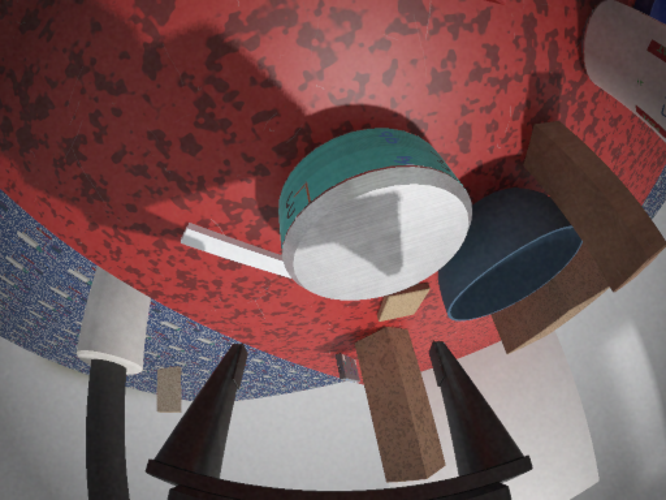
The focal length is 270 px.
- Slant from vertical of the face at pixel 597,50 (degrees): 0
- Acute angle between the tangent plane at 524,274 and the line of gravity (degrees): 9
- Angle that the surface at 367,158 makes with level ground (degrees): 90
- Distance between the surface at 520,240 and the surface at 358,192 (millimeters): 90
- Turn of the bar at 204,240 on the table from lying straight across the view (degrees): 42
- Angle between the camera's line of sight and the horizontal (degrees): 36
